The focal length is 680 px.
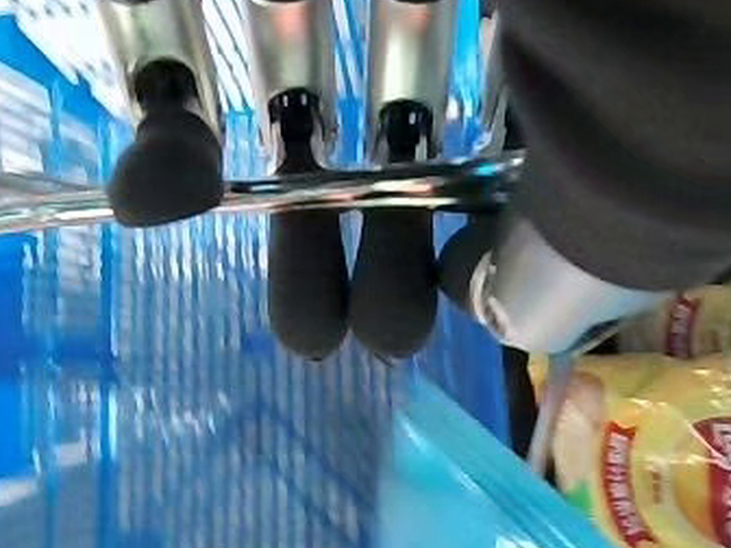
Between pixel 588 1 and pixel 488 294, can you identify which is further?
pixel 488 294

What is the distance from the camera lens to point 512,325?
10.8 cm

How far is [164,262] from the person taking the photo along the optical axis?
0.45 metres

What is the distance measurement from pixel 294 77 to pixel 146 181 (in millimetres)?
38

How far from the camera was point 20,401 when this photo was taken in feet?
1.22

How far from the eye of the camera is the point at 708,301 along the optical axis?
39.0cm

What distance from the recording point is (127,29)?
10.9 cm

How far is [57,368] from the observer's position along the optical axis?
0.40 m

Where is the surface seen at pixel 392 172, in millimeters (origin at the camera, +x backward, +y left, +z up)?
(-124, -5, 18)

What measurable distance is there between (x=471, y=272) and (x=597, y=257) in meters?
0.03

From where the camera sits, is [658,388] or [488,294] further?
[658,388]

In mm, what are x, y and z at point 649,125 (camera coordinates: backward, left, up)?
(-64, -25, 13)

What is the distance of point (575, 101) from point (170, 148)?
64 millimetres

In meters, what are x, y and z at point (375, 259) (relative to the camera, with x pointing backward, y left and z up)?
(-0.126, -0.002, 0.003)

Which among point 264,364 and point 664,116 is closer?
point 664,116

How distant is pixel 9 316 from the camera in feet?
1.20

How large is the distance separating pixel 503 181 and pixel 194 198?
0.172 ft

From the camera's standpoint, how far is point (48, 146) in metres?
0.40

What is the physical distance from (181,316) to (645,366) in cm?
27.9

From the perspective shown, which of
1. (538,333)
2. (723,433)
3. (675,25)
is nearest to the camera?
(675,25)

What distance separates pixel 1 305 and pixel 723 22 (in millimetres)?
381

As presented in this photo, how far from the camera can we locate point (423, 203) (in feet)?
0.41

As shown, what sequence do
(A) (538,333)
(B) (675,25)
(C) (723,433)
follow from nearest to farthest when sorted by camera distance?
(B) (675,25), (A) (538,333), (C) (723,433)
